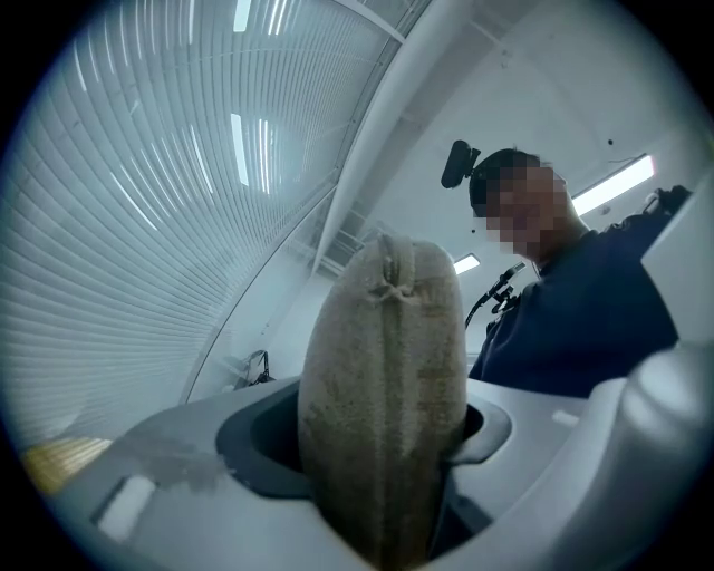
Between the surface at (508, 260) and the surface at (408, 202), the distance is 194 centimetres.
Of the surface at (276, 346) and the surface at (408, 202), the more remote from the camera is the surface at (276, 346).
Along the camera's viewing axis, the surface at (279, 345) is 289 centimetres out.
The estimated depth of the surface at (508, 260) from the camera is 229 centimetres.
